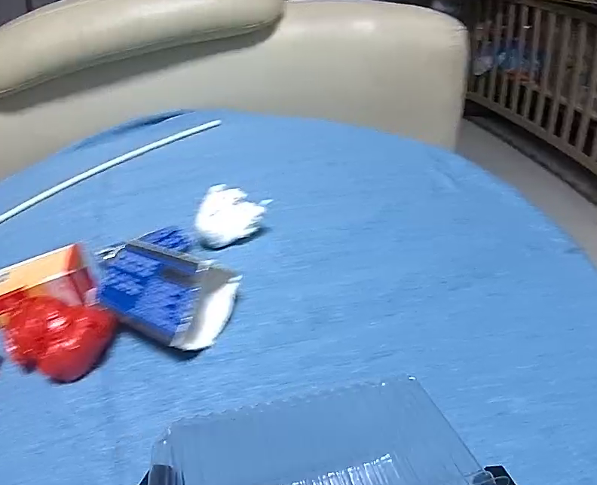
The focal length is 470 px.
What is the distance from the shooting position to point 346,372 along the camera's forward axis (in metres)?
0.274

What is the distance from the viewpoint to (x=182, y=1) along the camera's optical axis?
62.3cm

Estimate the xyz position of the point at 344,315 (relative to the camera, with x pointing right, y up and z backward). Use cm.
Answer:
(3.2, -5.1, -31.7)

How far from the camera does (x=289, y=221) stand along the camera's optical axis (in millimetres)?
431

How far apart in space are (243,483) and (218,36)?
2.315ft

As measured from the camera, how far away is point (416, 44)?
749mm

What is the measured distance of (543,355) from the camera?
275 mm

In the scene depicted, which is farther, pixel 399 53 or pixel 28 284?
pixel 399 53

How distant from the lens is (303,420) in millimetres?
109

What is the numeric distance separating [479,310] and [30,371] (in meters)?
0.331

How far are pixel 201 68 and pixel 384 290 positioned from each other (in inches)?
20.84

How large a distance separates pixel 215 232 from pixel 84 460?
212mm

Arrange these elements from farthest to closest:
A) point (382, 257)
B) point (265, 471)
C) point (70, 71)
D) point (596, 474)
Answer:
point (70, 71), point (382, 257), point (596, 474), point (265, 471)

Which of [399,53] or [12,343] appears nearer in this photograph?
[12,343]

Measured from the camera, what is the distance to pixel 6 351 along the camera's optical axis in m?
0.306

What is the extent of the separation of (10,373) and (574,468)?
15.04 inches

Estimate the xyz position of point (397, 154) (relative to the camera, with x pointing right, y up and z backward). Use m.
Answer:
(0.120, 0.113, -0.561)

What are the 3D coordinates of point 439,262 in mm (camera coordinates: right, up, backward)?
(114, -14, -366)

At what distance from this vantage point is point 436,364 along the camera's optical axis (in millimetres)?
275

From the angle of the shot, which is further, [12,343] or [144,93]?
[144,93]

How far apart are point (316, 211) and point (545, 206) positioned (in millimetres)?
1576

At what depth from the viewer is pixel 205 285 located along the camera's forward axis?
0.295m

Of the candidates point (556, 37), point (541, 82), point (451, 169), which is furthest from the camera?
point (541, 82)
